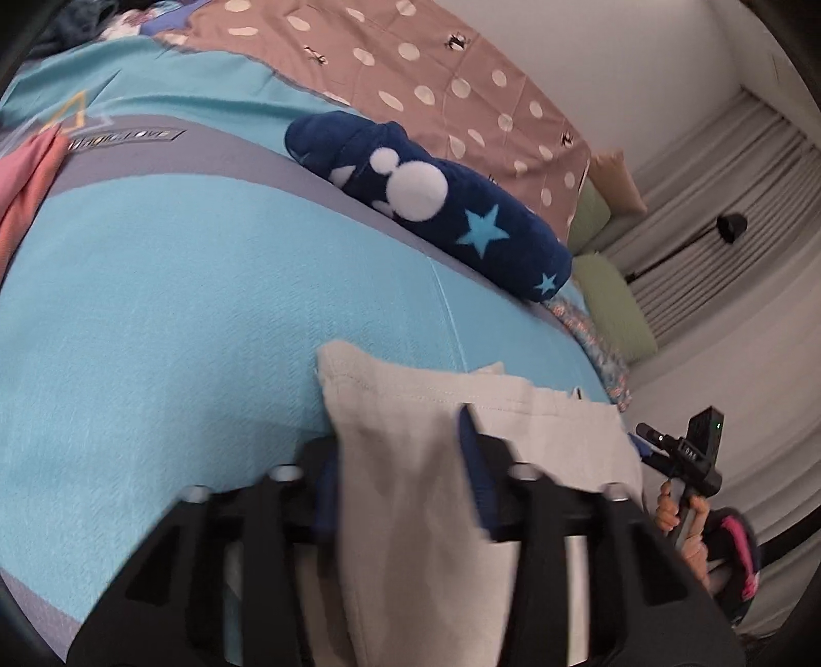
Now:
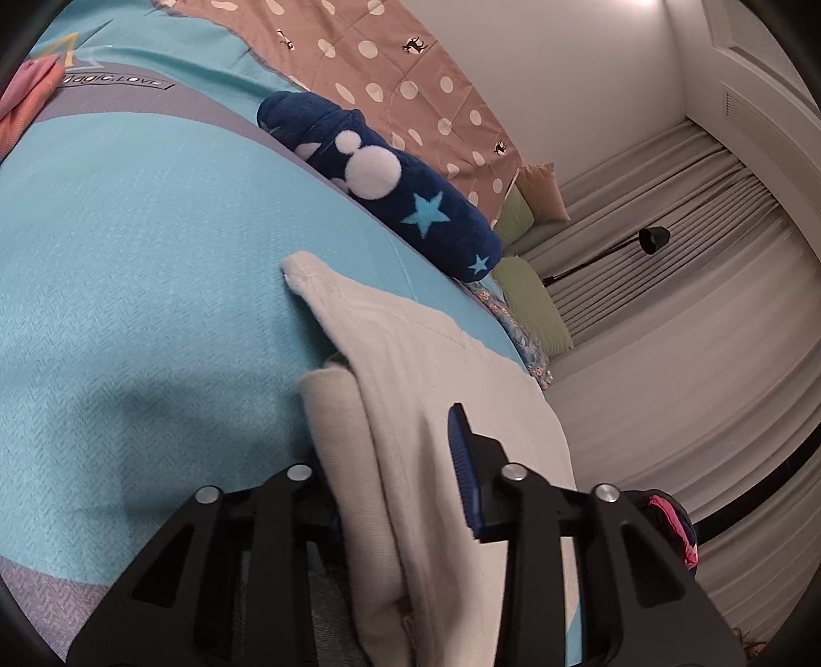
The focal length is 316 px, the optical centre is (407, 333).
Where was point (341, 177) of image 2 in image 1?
[383, 200]
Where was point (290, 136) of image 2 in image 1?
[321, 162]
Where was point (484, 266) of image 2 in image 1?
[552, 284]
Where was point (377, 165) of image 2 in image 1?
[420, 183]
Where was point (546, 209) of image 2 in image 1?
[621, 200]
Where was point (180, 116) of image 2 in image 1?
[182, 172]
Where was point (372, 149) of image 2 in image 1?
[412, 165]
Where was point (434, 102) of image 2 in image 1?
[490, 98]
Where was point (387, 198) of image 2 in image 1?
[435, 219]
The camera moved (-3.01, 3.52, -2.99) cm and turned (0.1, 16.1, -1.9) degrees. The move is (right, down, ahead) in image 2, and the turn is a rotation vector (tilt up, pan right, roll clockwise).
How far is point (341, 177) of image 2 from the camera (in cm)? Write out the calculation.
Same point in image 1: (383, 200)
Lens distortion: too large to triangulate
Estimated depth: about 31.5 cm
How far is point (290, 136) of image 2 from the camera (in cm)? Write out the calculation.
Same point in image 1: (321, 162)
Lens distortion: too large to triangulate
Estimated depth: about 28.0 cm
